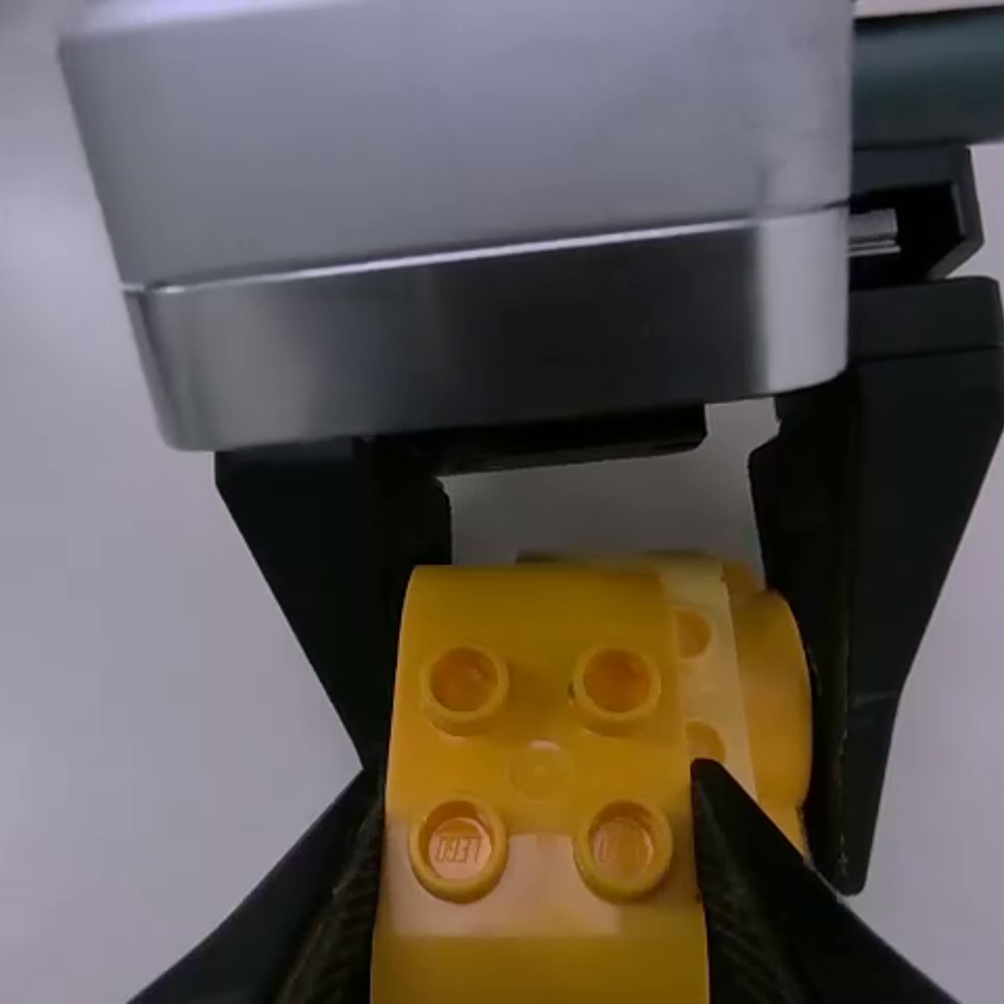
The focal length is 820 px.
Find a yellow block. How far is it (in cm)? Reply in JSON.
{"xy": [538, 846], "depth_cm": 8.2}
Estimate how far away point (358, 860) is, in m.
0.08
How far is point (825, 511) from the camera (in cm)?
11.7
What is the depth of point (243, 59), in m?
0.06
